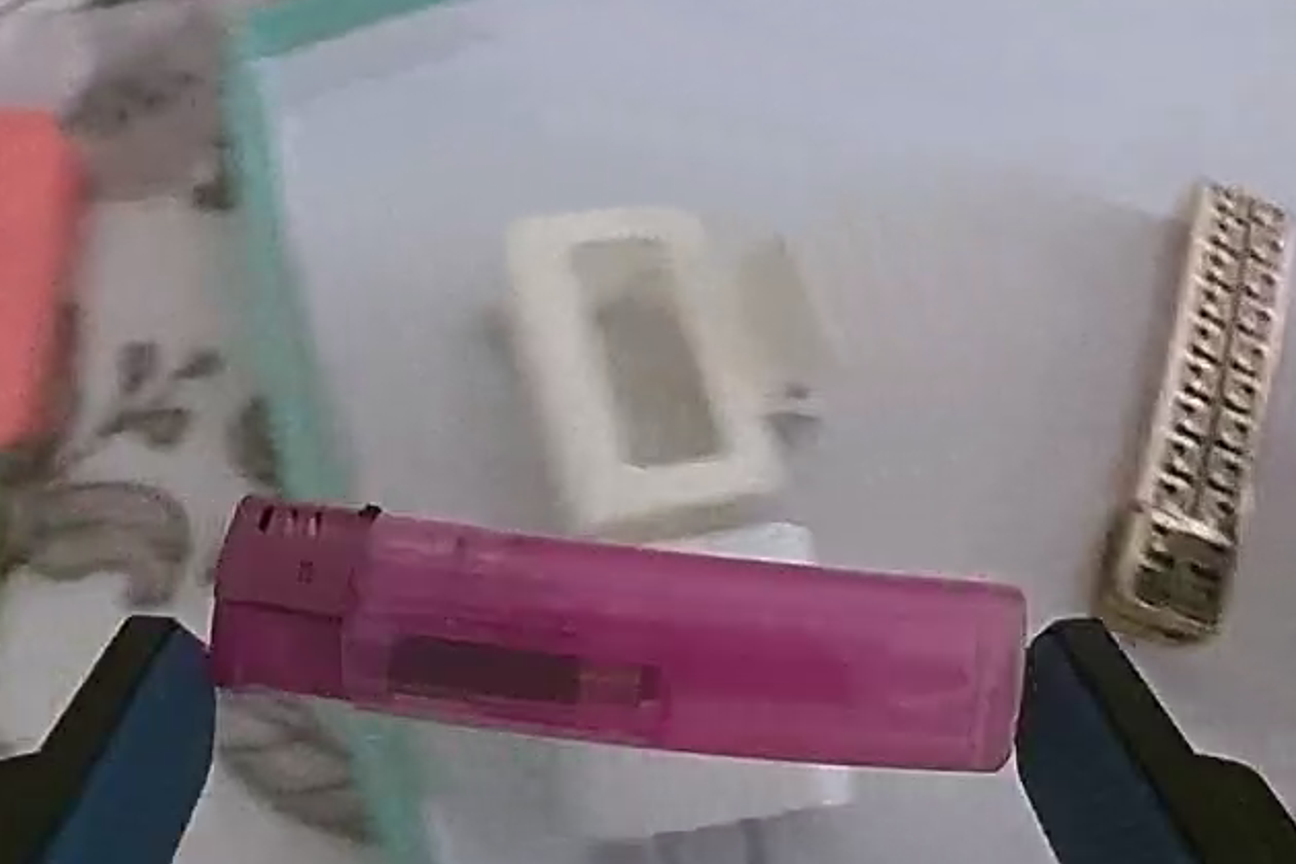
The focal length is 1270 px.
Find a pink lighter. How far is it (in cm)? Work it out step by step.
Pixel: (328, 601)
Edges: (603, 741), (626, 546)
Size in the image = √((626 - 603)² + (741 - 546)²) = 196 px
Real size ≈ 1.9 cm
Depth = focal length × real size / size in the image = 1270 × 1.9 / 196 = 12.3 cm
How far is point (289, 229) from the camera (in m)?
0.230
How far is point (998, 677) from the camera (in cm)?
11.2
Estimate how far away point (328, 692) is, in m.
0.114
